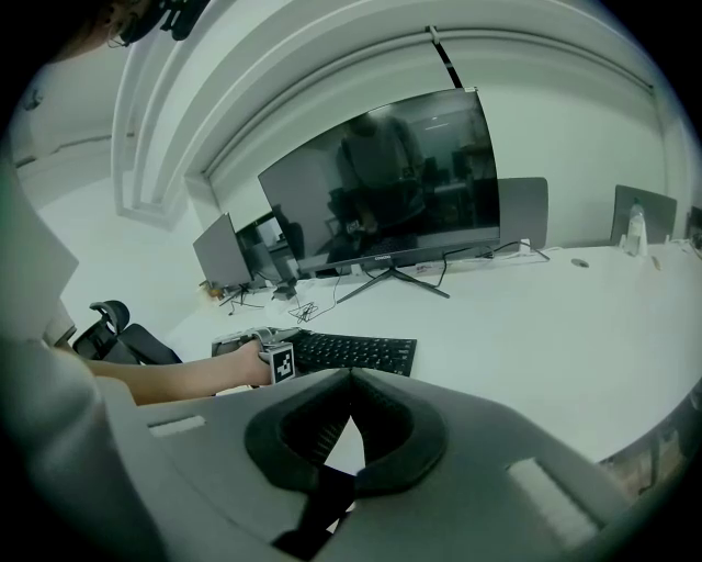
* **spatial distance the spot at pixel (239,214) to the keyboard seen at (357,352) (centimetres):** 140.2
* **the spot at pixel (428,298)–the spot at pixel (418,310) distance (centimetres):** 5.6
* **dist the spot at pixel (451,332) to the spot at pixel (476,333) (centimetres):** 5.2
